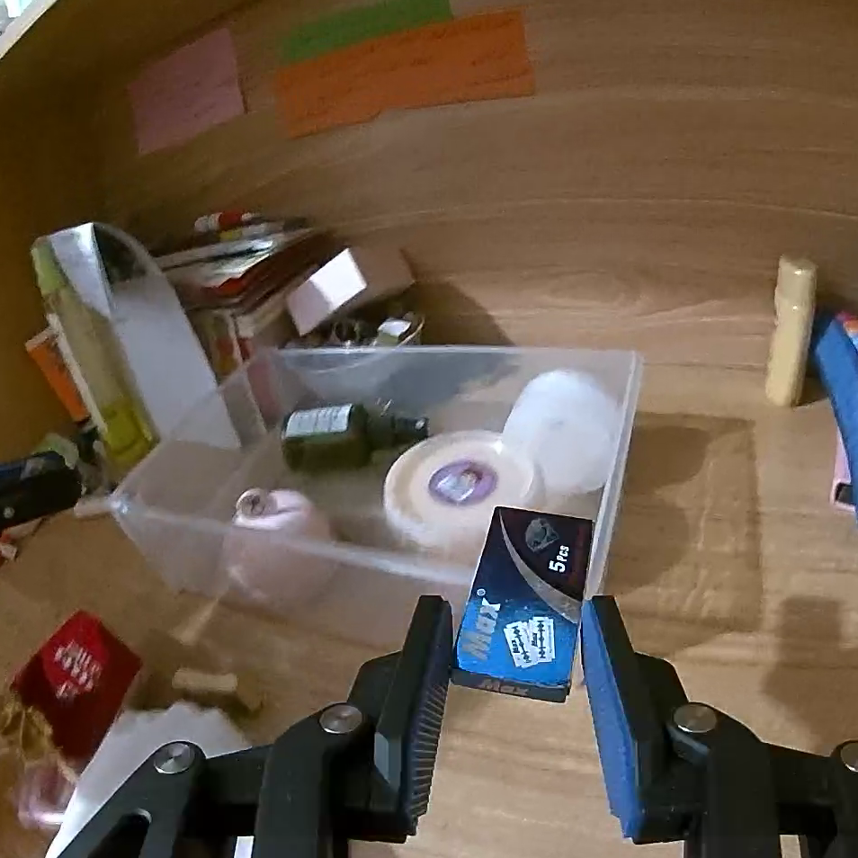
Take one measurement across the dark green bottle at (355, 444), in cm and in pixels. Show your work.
Real size ≈ 3.9 cm
Edges: (352, 404), (358, 467)
Size in the image = √((358 - 352)² + (467 - 404)²) = 63 px
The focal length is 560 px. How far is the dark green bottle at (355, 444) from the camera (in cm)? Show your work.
Depth = focal length × real size / size in the image = 560 × 3.9 / 63 = 34.7 cm
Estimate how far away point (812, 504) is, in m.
0.284
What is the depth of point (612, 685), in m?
0.088
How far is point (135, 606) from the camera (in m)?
0.288
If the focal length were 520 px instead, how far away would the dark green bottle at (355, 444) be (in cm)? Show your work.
Depth = focal length × real size / size in the image = 520 × 3.9 / 63 = 32.2 cm
